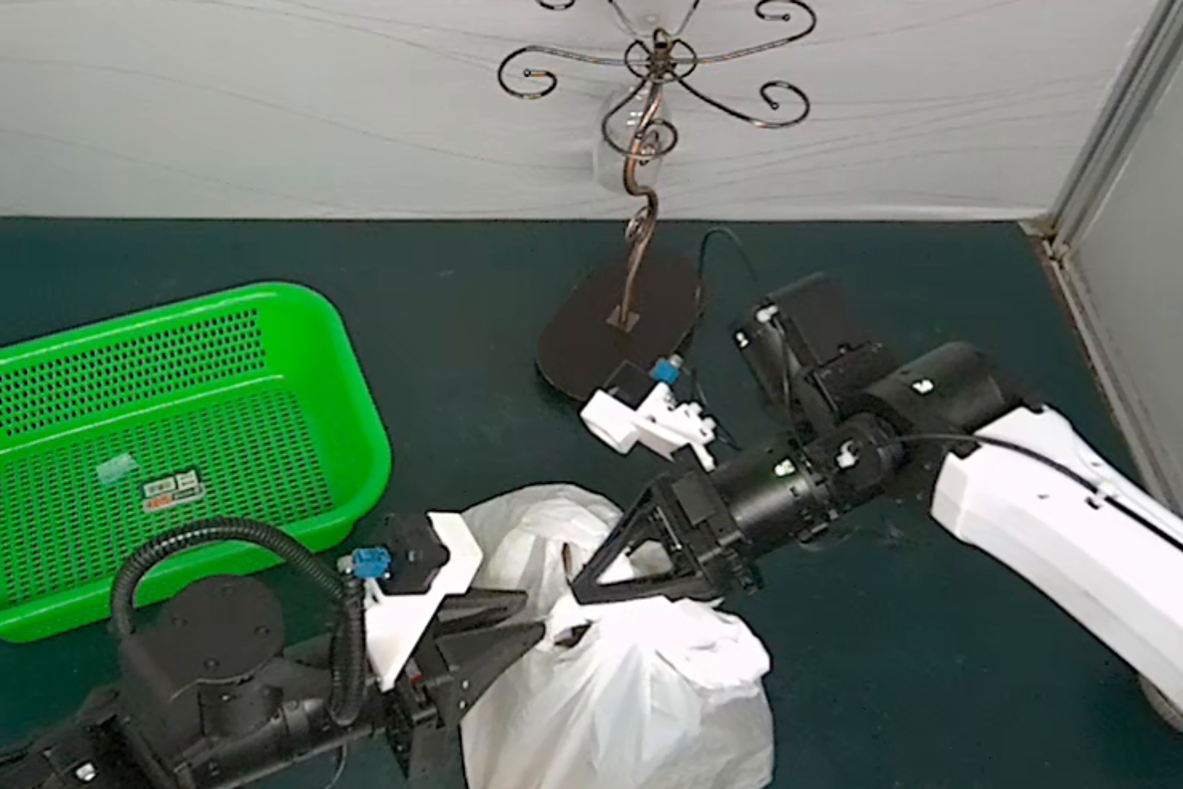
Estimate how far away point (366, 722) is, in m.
0.64
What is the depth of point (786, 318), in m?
0.65
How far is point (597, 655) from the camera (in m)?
0.67
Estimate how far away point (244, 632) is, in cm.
53.7
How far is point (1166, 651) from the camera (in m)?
0.49
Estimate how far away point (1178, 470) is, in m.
1.11
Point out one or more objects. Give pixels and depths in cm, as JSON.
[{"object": "bronze scroll hanger stand", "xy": [625, 323], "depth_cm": 113.1}]
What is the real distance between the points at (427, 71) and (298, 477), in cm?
39.9
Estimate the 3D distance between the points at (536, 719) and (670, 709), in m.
0.08
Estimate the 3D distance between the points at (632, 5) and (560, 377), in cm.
34.2
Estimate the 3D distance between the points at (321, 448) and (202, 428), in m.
0.11
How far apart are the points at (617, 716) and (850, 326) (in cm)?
25.8
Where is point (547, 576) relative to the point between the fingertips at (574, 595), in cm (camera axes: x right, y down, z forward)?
-1.4, -0.5, 3.0
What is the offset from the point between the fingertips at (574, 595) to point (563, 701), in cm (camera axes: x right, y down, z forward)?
-0.7, 6.2, -0.3
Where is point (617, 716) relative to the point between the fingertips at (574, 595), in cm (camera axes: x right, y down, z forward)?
2.3, 6.5, -1.7
